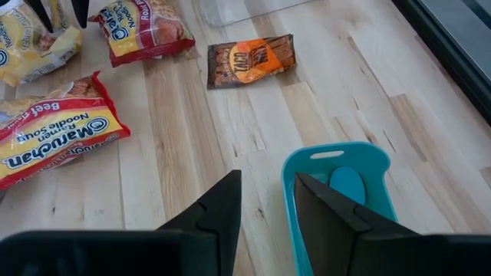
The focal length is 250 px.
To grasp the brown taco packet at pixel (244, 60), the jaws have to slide left.
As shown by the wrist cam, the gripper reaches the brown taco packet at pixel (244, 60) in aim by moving up.
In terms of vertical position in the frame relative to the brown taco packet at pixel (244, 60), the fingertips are further down.
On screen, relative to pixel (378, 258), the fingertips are higher.
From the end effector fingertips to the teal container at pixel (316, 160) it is 16.2 cm.
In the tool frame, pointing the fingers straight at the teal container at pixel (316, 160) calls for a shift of 6.2 cm to the right and 5.7 cm down.
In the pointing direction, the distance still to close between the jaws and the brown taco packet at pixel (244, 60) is 27.1 cm.
